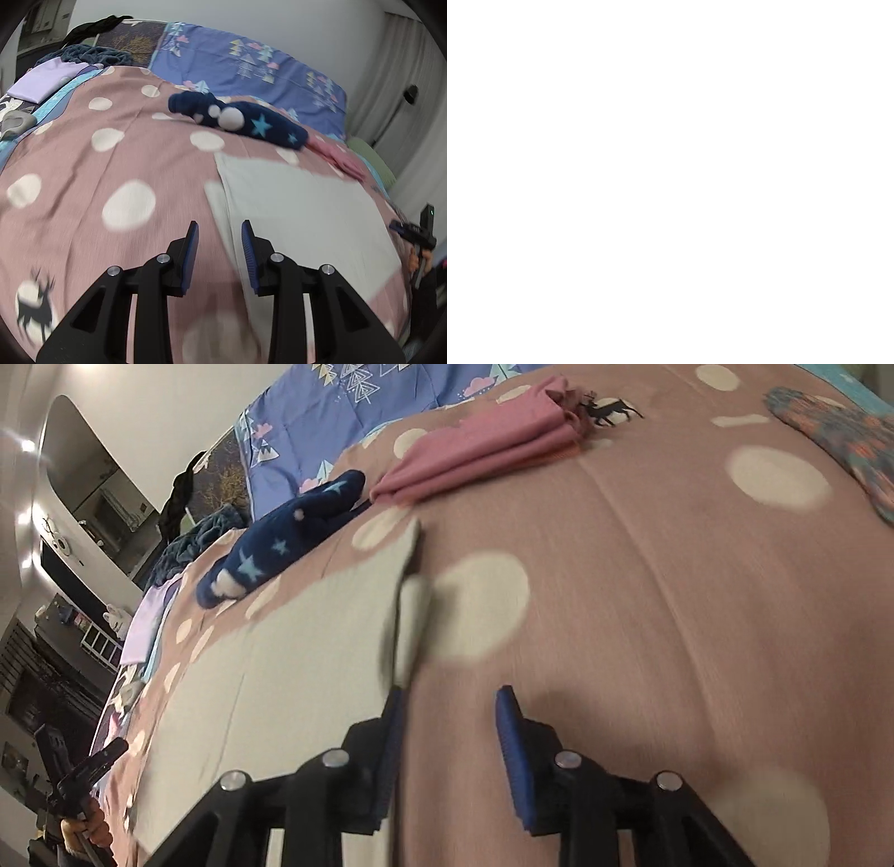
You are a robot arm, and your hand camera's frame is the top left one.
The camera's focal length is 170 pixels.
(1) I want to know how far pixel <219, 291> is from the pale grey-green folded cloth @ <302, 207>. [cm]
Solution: Around 19.0 centimeters.
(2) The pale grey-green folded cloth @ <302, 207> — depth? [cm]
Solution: About 25.7 centimeters from the camera.
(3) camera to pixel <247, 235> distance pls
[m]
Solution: Somewhere near 0.100 meters.
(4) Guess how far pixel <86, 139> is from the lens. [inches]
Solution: 9.5 inches or so.
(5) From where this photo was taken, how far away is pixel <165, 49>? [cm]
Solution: Roughly 72.4 centimeters from the viewpoint.
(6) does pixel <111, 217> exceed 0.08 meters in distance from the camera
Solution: Yep
